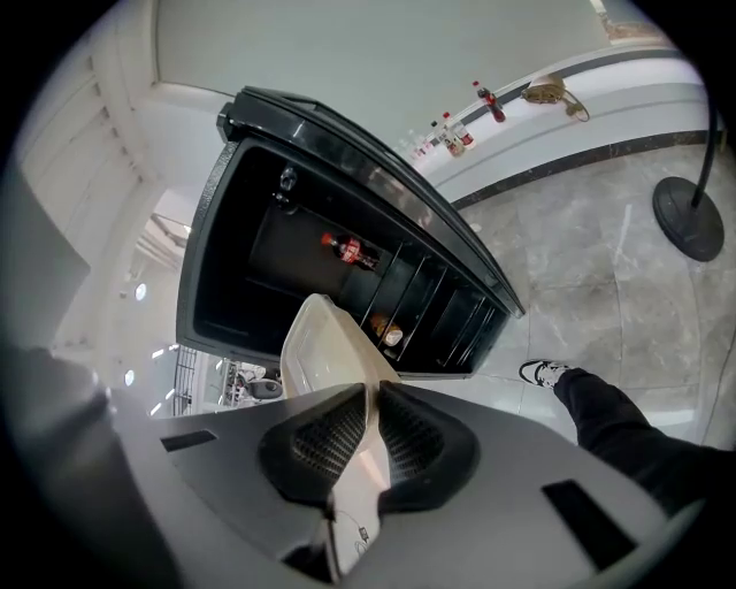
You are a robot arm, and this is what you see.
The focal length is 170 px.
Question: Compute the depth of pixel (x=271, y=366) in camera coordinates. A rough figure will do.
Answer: About 13 inches

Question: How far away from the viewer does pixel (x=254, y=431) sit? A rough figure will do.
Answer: About 2 inches

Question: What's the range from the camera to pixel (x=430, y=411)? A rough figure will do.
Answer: About 3 inches

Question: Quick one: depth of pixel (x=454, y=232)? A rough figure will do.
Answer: About 13 inches

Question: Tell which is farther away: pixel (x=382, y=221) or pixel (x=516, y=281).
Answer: Pixel (x=516, y=281)

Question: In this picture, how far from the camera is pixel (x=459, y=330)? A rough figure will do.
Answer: About 31 inches

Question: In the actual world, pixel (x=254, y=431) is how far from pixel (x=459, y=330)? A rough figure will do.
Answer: About 35 inches

